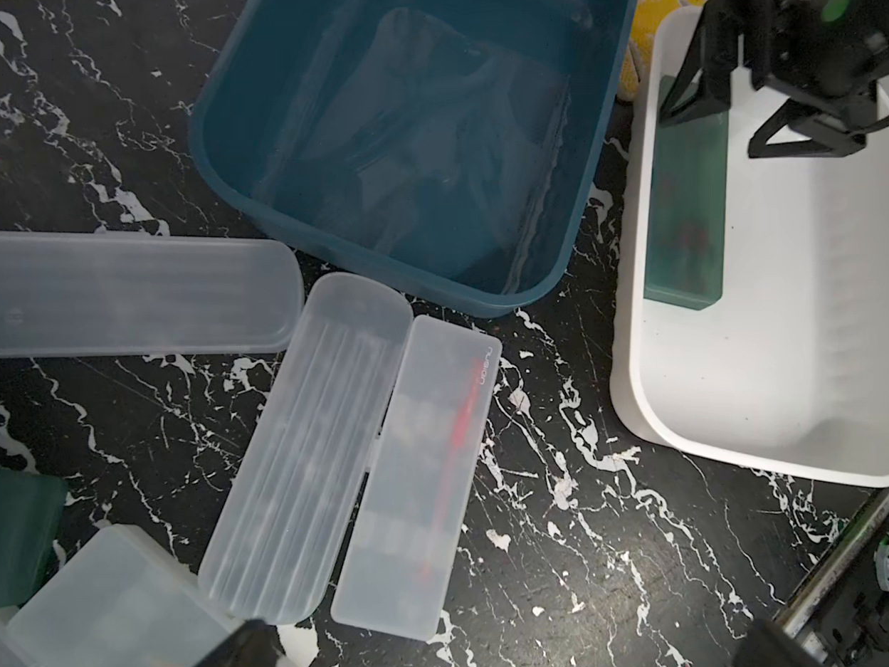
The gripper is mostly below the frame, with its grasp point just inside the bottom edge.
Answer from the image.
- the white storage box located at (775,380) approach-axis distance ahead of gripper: 12 inches
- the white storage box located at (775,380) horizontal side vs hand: right
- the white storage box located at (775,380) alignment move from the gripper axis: 9 inches to the right; 4 inches down
